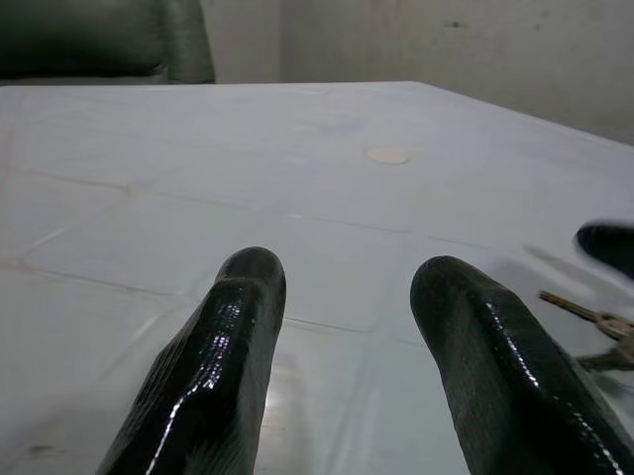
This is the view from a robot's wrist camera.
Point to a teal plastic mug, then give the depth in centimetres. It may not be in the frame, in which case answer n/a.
n/a
Given the keys and the spot at x=315, y=445, return the one farther from the camera. It may not be in the frame, in which case answer n/a.
The keys.
